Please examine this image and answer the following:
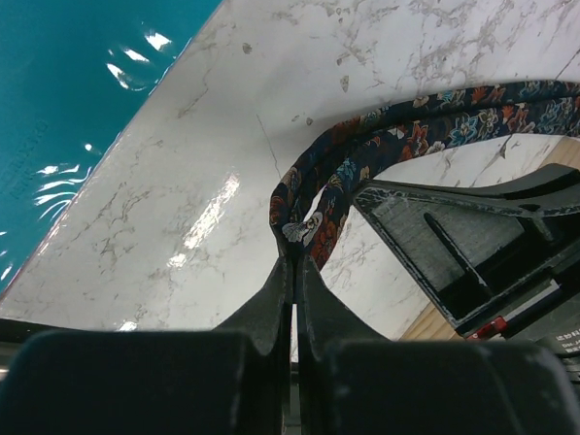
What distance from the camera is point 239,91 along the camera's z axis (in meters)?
0.21

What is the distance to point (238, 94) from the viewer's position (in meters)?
0.21

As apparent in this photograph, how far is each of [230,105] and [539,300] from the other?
0.597 feet

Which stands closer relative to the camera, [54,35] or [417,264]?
[54,35]

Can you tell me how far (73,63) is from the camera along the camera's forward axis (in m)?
0.12

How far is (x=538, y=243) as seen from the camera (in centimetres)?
17.7

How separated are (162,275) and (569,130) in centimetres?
46.6

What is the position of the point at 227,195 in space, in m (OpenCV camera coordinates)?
(-0.038, -0.014, 0.238)

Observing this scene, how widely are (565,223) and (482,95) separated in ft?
0.65

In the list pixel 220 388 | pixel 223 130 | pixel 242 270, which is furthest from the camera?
pixel 242 270

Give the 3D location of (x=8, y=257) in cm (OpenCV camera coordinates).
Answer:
(-10.7, 1.5, 14.5)

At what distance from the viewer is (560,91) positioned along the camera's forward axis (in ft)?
1.34

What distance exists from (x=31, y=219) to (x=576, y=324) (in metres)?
0.25

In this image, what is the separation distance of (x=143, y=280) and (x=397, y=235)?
0.507 ft

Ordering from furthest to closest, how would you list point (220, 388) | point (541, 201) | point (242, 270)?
point (242, 270) > point (541, 201) > point (220, 388)

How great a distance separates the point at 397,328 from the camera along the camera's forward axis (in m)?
0.51

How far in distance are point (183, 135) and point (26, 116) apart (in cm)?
8.3

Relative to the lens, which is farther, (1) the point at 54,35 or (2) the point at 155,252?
(2) the point at 155,252

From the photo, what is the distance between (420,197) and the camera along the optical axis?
0.18 m

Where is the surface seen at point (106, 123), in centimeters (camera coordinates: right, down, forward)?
(-6.6, -3.4, 13.8)

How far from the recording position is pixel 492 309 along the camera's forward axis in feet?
0.58

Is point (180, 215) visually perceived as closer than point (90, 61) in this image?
No

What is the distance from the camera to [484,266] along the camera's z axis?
0.595 feet
